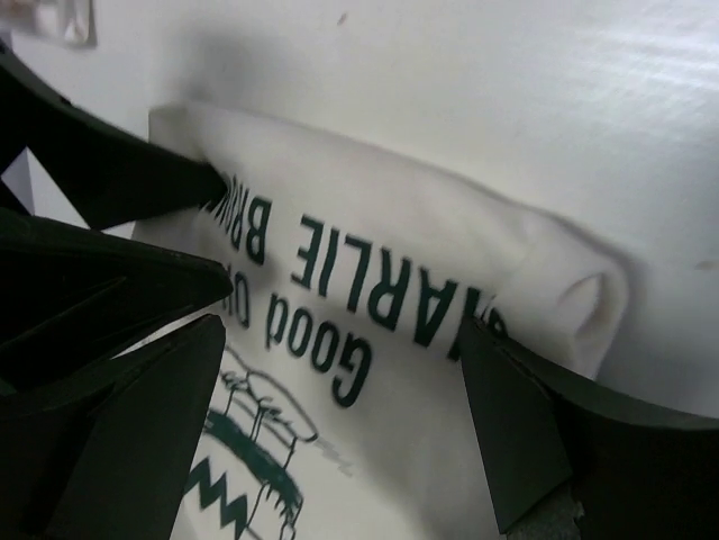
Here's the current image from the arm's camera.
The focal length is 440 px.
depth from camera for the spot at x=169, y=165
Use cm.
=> 23.0 centimetres.
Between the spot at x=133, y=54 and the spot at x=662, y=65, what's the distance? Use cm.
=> 31.8 centimetres.
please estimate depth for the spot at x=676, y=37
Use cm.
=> 10.9 centimetres.
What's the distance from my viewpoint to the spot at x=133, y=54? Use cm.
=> 30.2 centimetres.
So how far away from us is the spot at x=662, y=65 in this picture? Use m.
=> 0.112 metres.
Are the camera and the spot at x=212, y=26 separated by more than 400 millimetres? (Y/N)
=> N.
